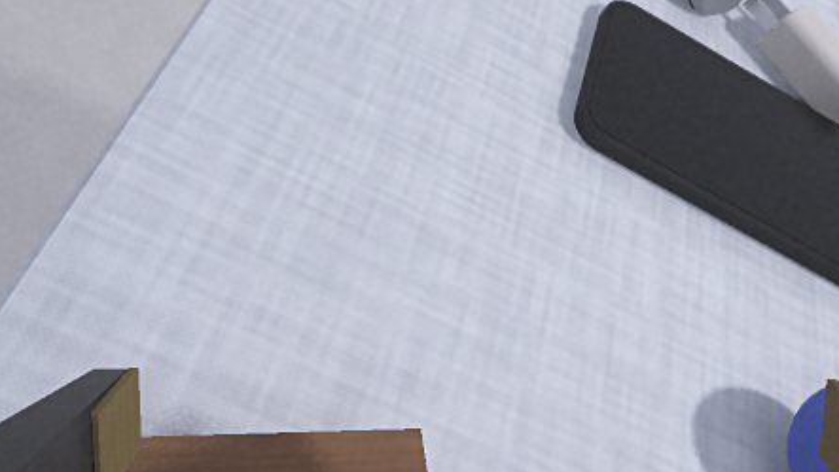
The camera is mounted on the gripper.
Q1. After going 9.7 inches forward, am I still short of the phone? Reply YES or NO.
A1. NO

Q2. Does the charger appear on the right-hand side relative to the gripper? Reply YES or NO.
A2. YES

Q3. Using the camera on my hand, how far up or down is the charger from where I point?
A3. 1.8 inches up

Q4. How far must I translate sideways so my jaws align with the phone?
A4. 4.4 inches right

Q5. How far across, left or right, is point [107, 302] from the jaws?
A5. 3.1 inches left

